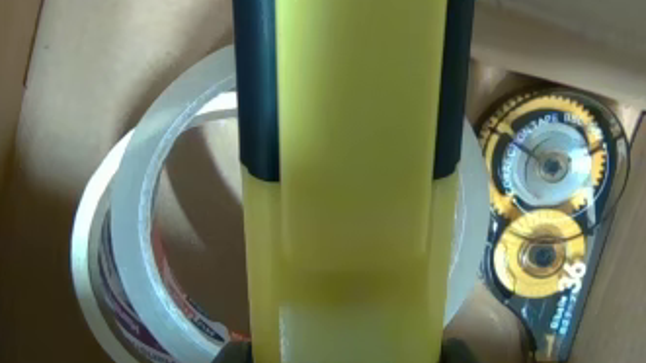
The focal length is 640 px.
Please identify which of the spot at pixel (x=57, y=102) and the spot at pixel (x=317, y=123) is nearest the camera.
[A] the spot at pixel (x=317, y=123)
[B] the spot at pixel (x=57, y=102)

[A] the spot at pixel (x=317, y=123)

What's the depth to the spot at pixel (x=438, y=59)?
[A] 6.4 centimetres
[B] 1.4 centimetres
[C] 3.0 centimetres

[A] 6.4 centimetres

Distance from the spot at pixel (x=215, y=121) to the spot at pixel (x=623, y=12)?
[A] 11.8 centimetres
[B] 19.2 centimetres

[A] 11.8 centimetres

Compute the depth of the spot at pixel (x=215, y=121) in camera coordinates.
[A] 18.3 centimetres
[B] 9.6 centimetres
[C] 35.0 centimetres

[A] 18.3 centimetres

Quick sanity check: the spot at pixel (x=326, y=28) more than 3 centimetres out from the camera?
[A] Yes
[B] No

[A] Yes

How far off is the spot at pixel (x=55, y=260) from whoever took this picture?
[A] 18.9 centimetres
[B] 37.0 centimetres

[A] 18.9 centimetres

